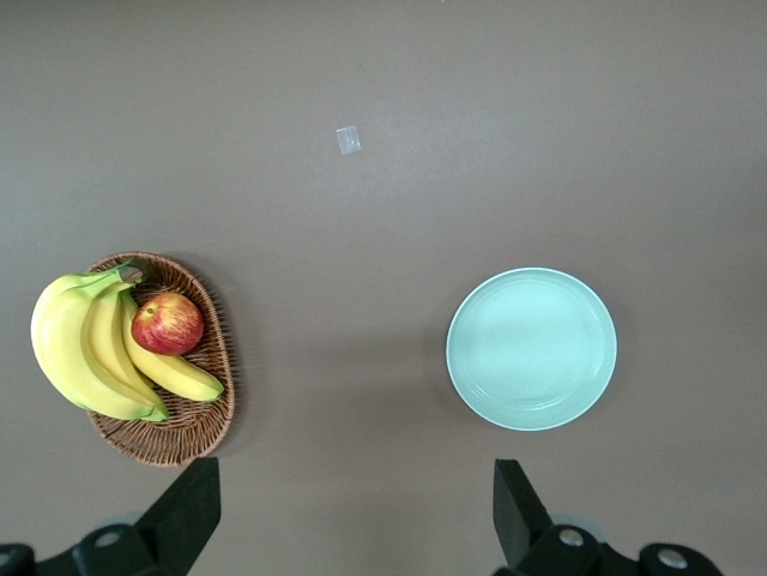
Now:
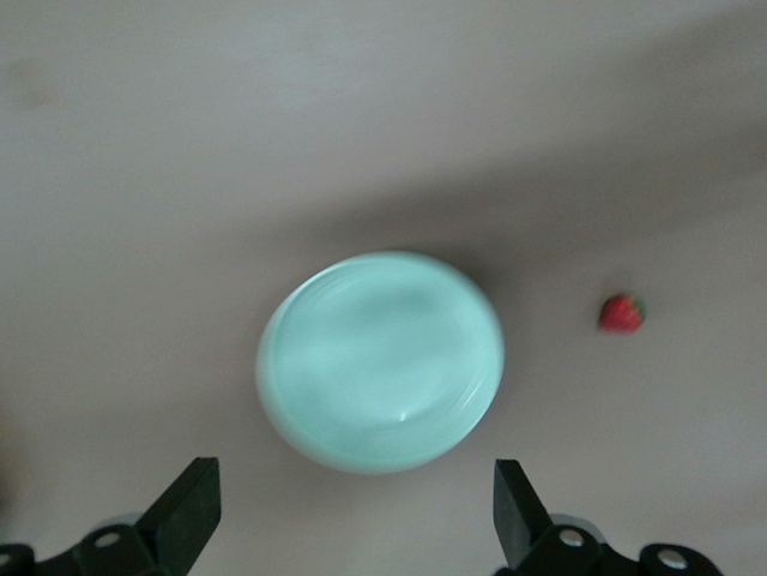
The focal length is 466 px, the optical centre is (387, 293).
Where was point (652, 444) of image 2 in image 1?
[730, 463]
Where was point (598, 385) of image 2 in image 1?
[685, 400]
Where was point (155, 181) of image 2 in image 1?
[398, 206]
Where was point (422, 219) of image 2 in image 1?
[566, 253]
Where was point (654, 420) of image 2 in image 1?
[733, 440]
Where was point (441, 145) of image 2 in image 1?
[586, 206]
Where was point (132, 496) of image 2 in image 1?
[320, 427]
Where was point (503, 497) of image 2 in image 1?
on the gripper
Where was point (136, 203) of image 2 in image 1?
[383, 218]
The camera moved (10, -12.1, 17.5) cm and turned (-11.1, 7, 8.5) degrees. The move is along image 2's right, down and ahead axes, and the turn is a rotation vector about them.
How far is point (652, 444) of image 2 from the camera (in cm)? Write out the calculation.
In image 1: (730, 463)
Lens distortion: small
With the camera's turn undone = (730, 463) rotated by (11.1, -7, -8.5) degrees = (651, 316)
Parallax in y = 316 − 444 = -128 px
Pixels from centre = 316 − 293 = 23 px
Depth = (focal length × move down − pixels from centre × move ahead) ÷ parallax = (466 × (-12.1) − 23 × 17.5) ÷ (-128) = (-5638.6 − 402.5) ÷ (-128) = -6041.1 ÷ (-128) = 47.2 cm
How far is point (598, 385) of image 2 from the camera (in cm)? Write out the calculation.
In image 1: (685, 400)
Lens distortion: small
With the camera's turn undone = (685, 400) rotated by (11.1, -7, -8.5) degrees = (611, 267)
Parallax in y = 267 − 385 = -118 px
Pixels from centre = 267 − 293 = -26 px
Depth = (focal length × move down − pixels from centre × move ahead) ÷ parallax = (466 × (-12.1) − (-26) × 17.5) ÷ (-118) = (-5638.6 − (-455)) ÷ (-118) = -5183.6 ÷ (-118) = 43.9 cm
